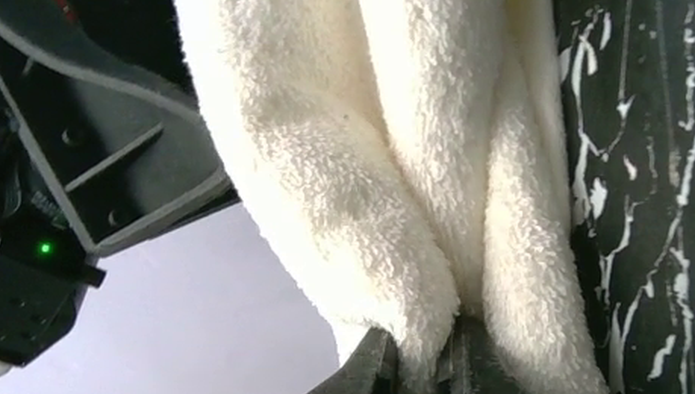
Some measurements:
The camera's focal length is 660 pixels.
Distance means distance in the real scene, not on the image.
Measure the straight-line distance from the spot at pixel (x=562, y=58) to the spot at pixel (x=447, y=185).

39 mm

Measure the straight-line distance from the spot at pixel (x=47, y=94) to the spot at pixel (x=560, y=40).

168 mm

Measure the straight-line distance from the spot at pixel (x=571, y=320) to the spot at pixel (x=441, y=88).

53 mm

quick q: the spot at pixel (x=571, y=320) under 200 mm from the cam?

yes

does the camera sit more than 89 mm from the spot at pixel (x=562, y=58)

yes

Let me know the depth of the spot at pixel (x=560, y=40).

142 mm

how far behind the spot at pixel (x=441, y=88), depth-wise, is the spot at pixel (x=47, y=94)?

100 mm

